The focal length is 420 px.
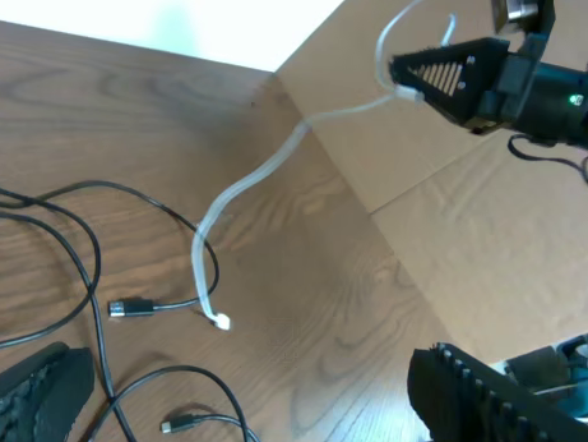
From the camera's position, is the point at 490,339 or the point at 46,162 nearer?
the point at 46,162

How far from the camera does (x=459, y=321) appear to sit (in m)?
0.938

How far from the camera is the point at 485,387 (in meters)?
0.080

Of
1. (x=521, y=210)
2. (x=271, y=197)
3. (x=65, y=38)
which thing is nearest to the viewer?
(x=65, y=38)

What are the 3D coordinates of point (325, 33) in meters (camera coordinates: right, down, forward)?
(0.070, -0.419, 0.937)

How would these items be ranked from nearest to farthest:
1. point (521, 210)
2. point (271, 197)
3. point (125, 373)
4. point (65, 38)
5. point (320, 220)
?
point (125, 373), point (65, 38), point (271, 197), point (320, 220), point (521, 210)

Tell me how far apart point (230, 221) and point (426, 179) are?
50.8 cm

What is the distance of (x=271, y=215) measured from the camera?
0.660 metres

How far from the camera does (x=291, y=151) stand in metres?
0.849

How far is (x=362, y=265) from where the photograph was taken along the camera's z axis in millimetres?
814

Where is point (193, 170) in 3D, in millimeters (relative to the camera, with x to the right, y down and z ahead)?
(-141, -70, 566)

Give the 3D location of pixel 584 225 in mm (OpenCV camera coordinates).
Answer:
(529, 8, 805)

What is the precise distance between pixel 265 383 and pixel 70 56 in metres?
0.465

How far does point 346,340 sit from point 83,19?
579mm

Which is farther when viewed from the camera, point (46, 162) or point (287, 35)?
point (287, 35)

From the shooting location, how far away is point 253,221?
2.012 feet

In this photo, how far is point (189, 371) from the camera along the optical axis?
1.293 ft

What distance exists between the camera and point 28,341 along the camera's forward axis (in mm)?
298

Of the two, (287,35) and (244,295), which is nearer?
(244,295)

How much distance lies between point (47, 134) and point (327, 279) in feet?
1.494

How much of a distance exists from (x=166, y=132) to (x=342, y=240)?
395mm

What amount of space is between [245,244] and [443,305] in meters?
0.567

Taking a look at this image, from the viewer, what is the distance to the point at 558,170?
80.3 cm
